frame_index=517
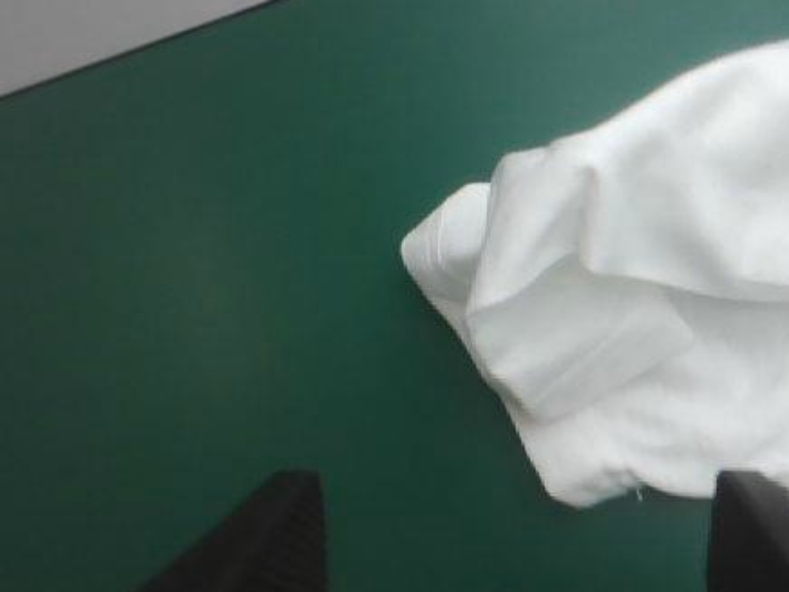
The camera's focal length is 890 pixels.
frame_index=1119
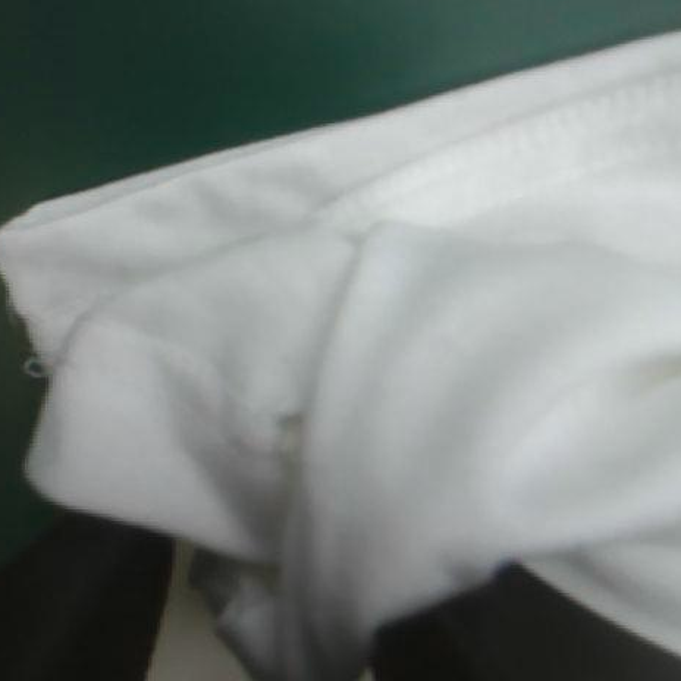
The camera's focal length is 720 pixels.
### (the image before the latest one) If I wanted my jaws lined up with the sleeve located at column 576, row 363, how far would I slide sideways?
The lateral shift required before the jaws line up with the sleeve located at column 576, row 363 is 17mm right.

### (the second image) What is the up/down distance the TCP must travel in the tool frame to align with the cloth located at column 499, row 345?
Measured in the wrist cam image, the cloth located at column 499, row 345's vertical distance from the end effector's aim line is 25mm up.

